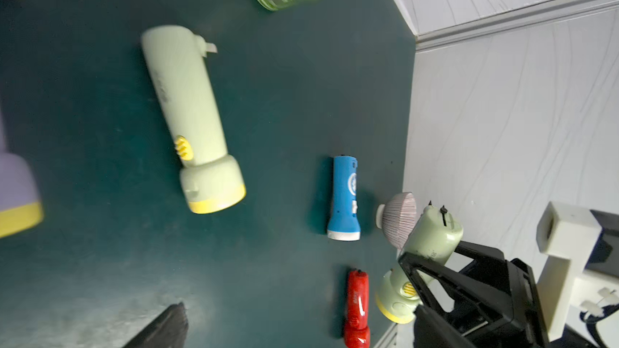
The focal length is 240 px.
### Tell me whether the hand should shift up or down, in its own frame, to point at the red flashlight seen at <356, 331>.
Shift down.

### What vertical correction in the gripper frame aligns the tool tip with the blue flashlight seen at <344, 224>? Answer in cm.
It's 11 centimeters down in the gripper's frame.

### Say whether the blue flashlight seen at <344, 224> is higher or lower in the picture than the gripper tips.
The blue flashlight seen at <344, 224> is higher in the picture.

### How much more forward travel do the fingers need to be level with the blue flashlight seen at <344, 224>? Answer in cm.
Roughly 22 centimeters.

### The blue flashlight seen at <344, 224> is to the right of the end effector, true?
yes

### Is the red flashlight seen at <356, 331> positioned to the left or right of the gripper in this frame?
For the red flashlight seen at <356, 331>, it's right.

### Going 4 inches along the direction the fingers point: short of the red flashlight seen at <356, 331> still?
yes

